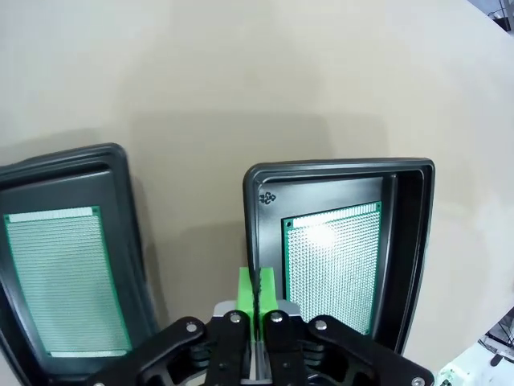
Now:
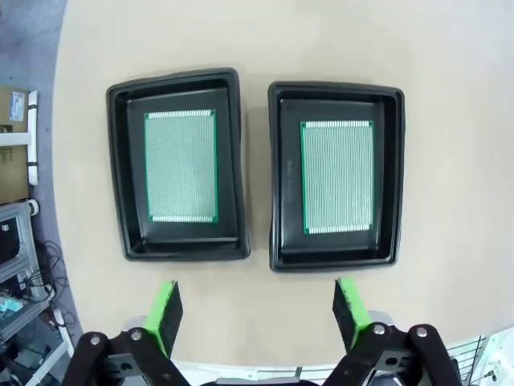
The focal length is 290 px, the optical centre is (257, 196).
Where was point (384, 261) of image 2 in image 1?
hidden
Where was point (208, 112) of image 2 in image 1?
[89, 210]
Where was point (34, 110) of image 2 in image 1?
out of view
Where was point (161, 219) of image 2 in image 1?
[63, 355]
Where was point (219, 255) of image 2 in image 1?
out of view
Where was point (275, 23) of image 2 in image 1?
[183, 57]
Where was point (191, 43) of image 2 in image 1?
[57, 96]
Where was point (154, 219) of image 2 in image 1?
[53, 355]
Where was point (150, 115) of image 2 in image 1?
[12, 217]
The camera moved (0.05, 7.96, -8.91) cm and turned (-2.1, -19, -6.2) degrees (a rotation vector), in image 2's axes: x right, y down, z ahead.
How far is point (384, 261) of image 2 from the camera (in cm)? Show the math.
In image 1: hidden, so can't triangulate
Depth by eye: about 28.6 cm
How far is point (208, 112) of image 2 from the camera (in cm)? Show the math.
In image 1: (89, 210)
Lens distortion: too large to triangulate
Depth by eye: about 28.8 cm
